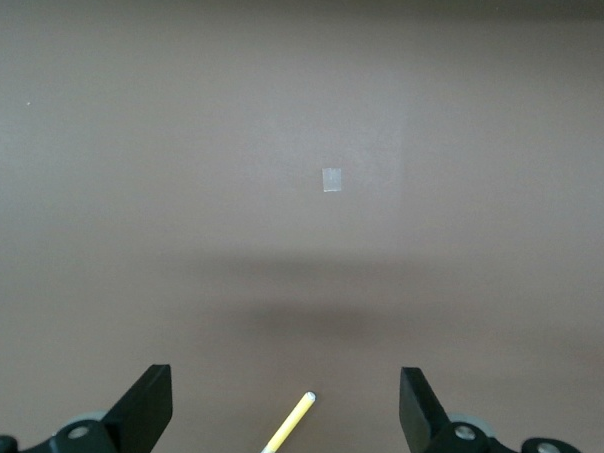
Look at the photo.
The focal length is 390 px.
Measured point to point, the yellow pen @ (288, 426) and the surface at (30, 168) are 502 mm apart.
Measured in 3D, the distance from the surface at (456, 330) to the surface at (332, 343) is 169 mm.
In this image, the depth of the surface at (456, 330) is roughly 517 mm.
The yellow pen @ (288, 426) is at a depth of 530 mm.
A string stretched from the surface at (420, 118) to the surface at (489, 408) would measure 406 mm.
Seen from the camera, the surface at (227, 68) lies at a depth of 509 mm.
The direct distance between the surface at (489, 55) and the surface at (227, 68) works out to 338 mm.
